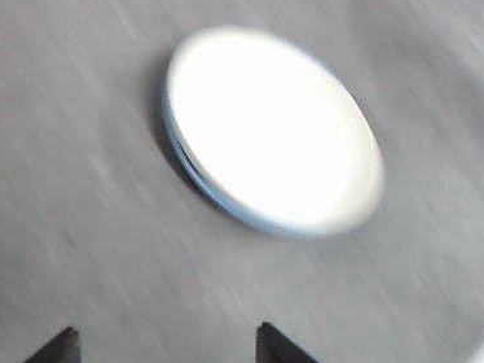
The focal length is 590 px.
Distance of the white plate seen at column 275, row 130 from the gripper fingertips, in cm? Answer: 43.0
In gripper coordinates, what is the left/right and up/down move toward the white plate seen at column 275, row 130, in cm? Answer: right: 9.4, down: 5.5
